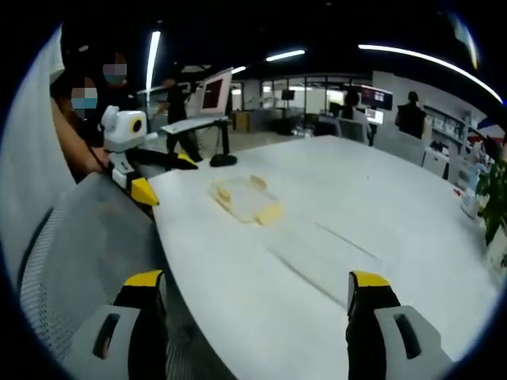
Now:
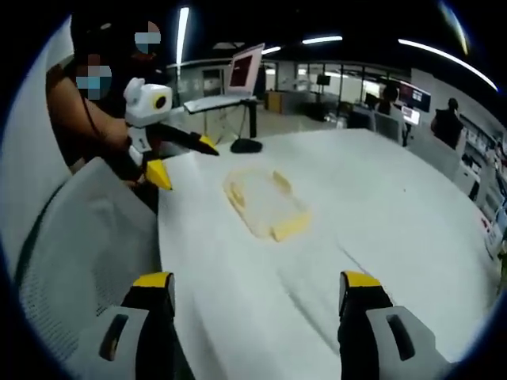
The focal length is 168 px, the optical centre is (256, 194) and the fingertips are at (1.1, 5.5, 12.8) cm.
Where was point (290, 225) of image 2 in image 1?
[271, 212]
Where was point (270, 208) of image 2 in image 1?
[252, 202]
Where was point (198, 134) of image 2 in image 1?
[175, 153]
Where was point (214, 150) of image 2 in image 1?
[195, 165]
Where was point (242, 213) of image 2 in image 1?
[227, 207]
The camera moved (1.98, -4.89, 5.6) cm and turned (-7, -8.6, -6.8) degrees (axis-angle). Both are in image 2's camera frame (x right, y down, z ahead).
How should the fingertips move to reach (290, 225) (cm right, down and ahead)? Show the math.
Same point in image 1: (271, 212)
Lens distortion: small
With the camera's turn undone = (271, 212) rotated by (7, 8.6, 6.8) degrees = (296, 195)
Shift in y = 195 - 225 = -30 px
Pixels from centre = 195 - 194 = 1 px
Depth = (focal length · move down - pixels from centre · move ahead) / shift = (168 · (-4.89) - 1 · 5.6) / (-30) = (-821.52 - 5.6) / (-30) = -827.12 / (-30) = 27.6 cm
Right of the camera ≈ 5.8 cm
Down from the camera ≈ 5.2 cm
From the fingertips = (right, down, depth) - fingertips = (5.8, 5.2, 27.6) - (1.1, 5.5, 12.8) = (4.7, -0.3, 14.8) cm
Would the fingertips close on that exact spot? no
